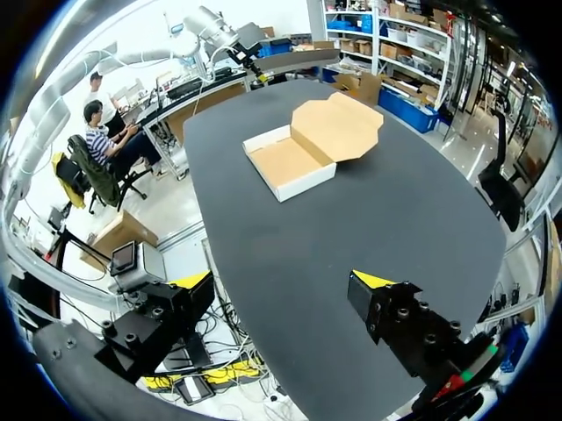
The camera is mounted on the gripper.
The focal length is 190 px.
Quick sanity check: the spot at pixel (228, 105) more than 50 cm out from the camera?
Yes
Say which is nearer to the lens: the spot at pixel (284, 99) or the spot at pixel (138, 256).
The spot at pixel (284, 99) is nearer the lens.
At what distance from the camera does the spot at pixel (129, 186) appear?
Estimated at 152 cm.
I want the depth gap: how far behind the spot at pixel (335, 90) is the spot at pixel (430, 138)?
The spot at pixel (430, 138) sits 90 cm further back.
How far into the scene is the spot at pixel (180, 139), counting from the camera?
Its depth is about 150 cm.
